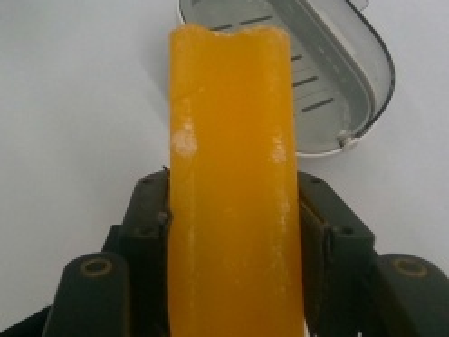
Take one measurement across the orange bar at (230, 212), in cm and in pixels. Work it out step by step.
Actual size: about 2.7 cm
Opposite edges: (172, 214), (297, 210)
Size in the image = sqrt((297 - 172)^2 + (214 - 210)^2) = 125 px
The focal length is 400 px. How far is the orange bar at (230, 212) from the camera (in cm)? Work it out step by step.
Distance from the camera = focal length * actual size / size in the image = 400 * 2.7 / 125 = 8.6 cm
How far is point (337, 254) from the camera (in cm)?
7.4
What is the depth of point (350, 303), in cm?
7.7
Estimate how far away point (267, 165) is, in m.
0.087
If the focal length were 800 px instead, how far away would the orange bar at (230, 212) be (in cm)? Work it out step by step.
Distance from the camera = focal length * actual size / size in the image = 800 * 2.7 / 125 = 17.3 cm
